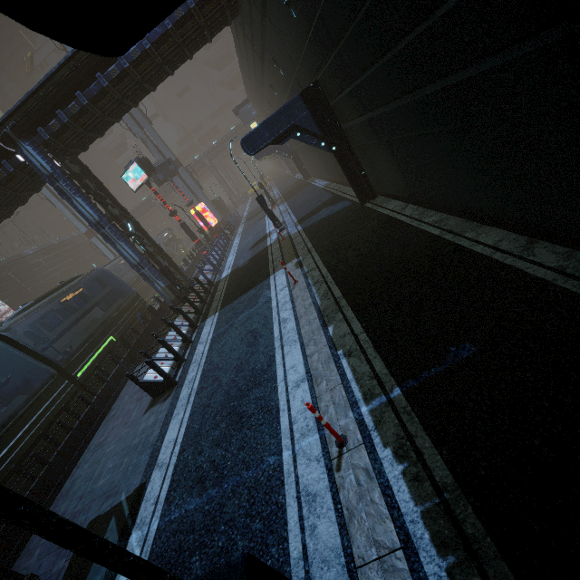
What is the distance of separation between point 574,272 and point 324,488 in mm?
4849

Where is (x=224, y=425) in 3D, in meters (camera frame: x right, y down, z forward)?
(-1.46, 3.00, 6.43)

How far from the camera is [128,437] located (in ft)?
28.6

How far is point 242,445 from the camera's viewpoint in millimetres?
5617

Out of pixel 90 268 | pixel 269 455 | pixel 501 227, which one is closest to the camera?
pixel 269 455

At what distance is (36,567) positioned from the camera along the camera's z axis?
6434mm

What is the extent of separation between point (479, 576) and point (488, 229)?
5953mm

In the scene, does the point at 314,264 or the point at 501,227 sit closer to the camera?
the point at 501,227

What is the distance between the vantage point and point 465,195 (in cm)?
681

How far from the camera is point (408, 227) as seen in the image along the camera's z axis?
8.53 m

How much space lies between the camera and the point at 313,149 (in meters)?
19.3

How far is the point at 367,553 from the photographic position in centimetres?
318

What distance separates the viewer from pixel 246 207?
46719 mm

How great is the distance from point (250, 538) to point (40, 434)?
9.74 m

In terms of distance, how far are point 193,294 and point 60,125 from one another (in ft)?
34.3

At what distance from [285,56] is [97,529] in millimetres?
17636

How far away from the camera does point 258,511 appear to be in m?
4.34

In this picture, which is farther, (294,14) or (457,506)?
(294,14)

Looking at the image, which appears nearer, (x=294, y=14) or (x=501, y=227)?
(x=501, y=227)

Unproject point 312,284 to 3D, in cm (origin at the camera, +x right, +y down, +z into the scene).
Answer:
(73, -19, 951)

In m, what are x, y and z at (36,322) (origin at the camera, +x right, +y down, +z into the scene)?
(-13.13, 1.67, 15.03)

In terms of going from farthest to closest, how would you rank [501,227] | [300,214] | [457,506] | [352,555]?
[300,214] → [501,227] → [352,555] → [457,506]

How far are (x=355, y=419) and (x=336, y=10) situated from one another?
869cm
